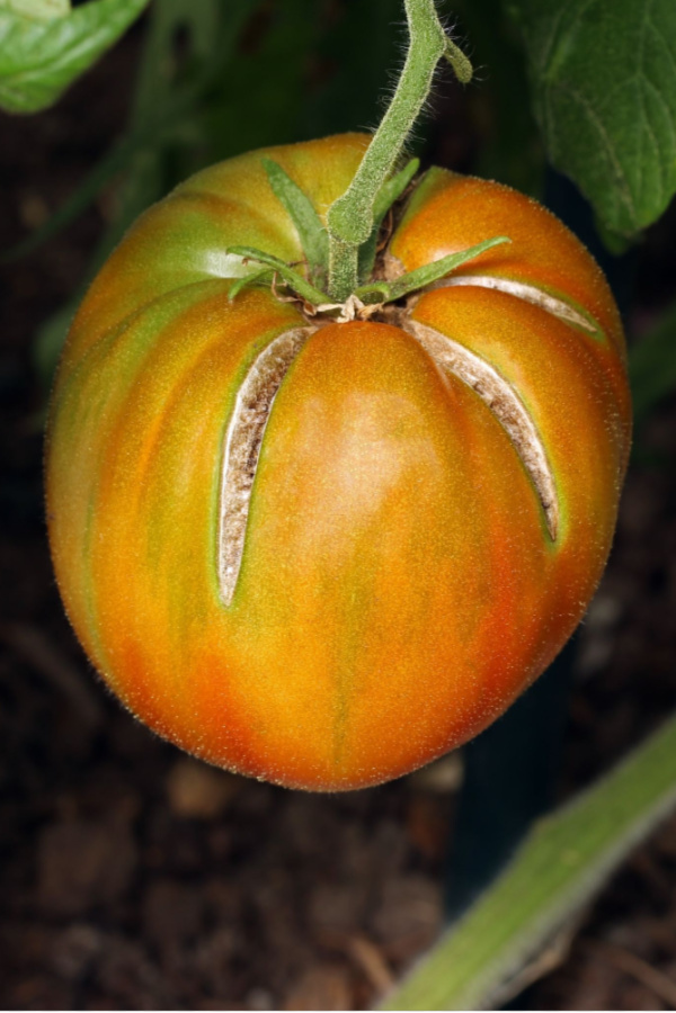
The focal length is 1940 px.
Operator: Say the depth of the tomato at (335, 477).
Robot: 11.1 inches.
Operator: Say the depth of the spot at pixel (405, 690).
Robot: 11.6 inches.
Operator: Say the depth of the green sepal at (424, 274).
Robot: 11.8 inches.
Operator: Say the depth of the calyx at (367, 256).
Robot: 12.2 inches.
